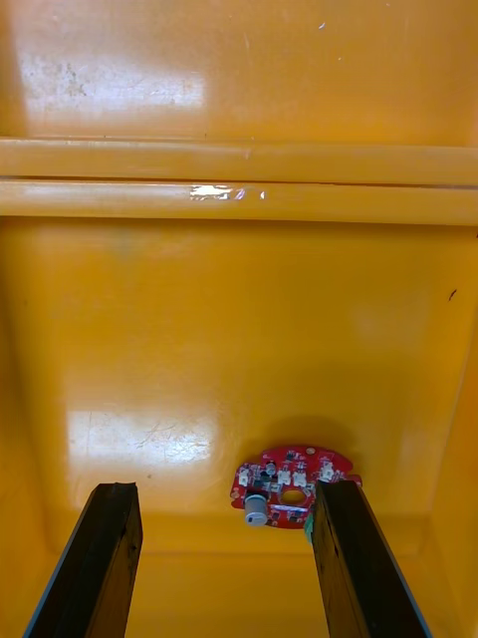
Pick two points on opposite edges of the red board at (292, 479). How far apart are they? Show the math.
Physical span ≈ 7.7 cm
Opposite edges: (245, 515), (332, 451)
Apparent span = √((332 − 245)² + (515 − 451)²) = 108 px
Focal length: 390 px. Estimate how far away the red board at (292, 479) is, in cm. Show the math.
Distance = focal length × physical span / apparent span = 390 × 7.7 / 108 = 27.8 cm
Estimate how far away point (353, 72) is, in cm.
20.6
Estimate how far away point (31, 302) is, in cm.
24.7
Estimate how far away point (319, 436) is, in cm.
27.8
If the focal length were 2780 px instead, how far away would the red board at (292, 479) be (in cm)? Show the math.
Distance = focal length × physical span / apparent span = 2780 × 7.7 / 108 = 198.2 cm
